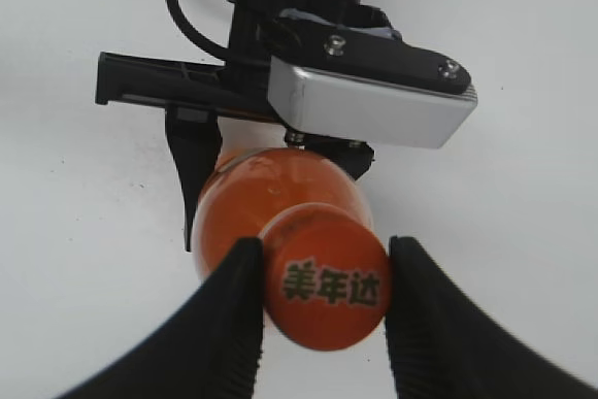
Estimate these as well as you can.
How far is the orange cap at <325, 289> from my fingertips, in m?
0.017 m
